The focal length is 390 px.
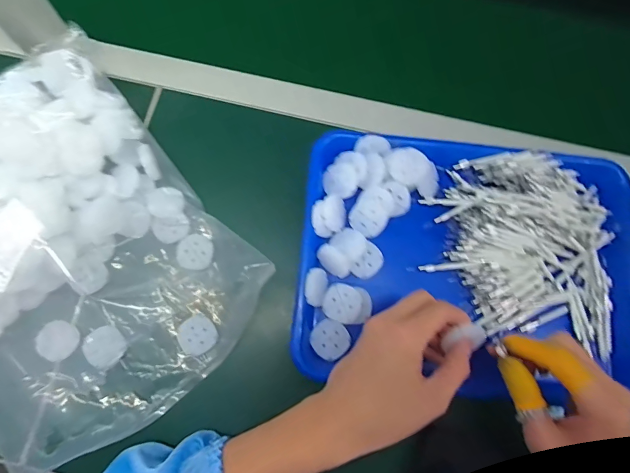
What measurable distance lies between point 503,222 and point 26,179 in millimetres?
457

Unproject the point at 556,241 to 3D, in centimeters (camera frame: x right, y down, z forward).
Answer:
(24.0, 0.5, 39.1)

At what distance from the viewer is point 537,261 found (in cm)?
38.9

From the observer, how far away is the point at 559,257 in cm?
40.4

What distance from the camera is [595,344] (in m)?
0.383

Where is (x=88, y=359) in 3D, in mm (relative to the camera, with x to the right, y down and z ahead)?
(-211, 115, 354)

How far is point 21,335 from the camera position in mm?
371

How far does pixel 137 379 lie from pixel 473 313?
0.331 metres

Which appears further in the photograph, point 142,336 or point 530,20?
point 530,20

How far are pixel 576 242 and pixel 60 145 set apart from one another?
1.645 feet

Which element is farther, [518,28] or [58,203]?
[518,28]

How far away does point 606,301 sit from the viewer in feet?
1.289

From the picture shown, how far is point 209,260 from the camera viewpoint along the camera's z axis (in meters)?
0.385

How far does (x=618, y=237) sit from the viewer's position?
1.302 ft

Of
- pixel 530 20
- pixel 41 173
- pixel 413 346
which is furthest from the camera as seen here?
pixel 530 20

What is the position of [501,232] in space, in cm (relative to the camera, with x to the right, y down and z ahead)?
(18.1, -0.4, 38.0)

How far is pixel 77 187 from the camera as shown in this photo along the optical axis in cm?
36.7

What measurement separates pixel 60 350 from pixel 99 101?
0.243m

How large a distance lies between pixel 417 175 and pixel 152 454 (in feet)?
1.137

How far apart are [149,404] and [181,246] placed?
0.150 m

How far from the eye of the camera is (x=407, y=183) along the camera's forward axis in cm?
39.2

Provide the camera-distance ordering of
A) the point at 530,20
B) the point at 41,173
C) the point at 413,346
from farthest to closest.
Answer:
the point at 530,20, the point at 41,173, the point at 413,346
